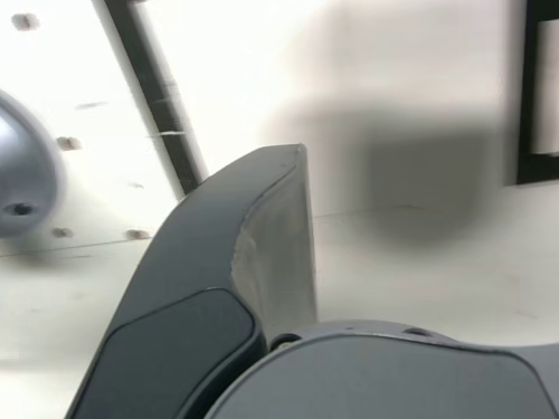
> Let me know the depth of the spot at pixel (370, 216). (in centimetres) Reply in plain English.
The z-distance from the camera to the spot at pixel (370, 216) is 26.1 centimetres.
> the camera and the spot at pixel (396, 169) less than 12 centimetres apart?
nope
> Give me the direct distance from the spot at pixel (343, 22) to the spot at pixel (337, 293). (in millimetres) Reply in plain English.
A string stretched from the spot at pixel (343, 22) to the spot at pixel (337, 293) would measure 176 millimetres.
